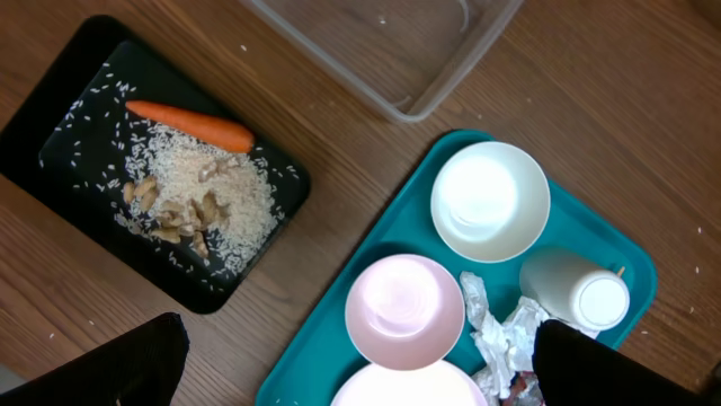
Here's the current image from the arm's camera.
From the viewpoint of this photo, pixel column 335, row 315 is 40.9cm away.
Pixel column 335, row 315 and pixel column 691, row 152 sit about 44.7cm from each other.
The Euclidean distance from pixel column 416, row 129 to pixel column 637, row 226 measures 28.0cm.
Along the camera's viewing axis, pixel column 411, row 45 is 39.5cm out.
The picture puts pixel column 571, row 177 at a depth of 41.2cm.
